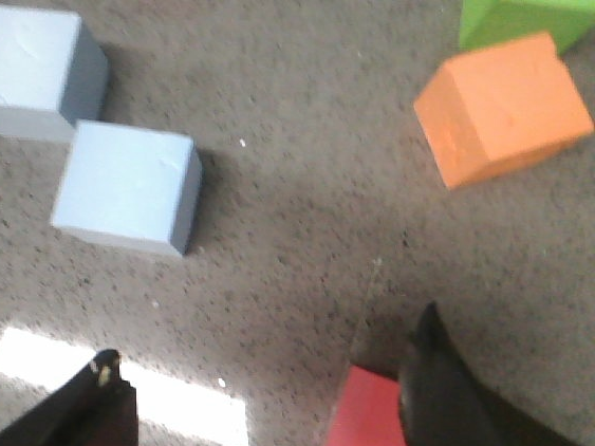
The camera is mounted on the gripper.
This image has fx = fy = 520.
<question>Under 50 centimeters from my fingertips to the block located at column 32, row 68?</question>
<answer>yes</answer>
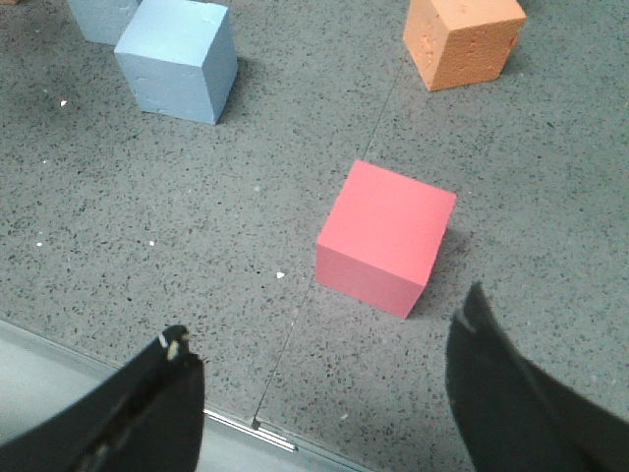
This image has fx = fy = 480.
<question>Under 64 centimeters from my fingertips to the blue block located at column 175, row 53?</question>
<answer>yes</answer>
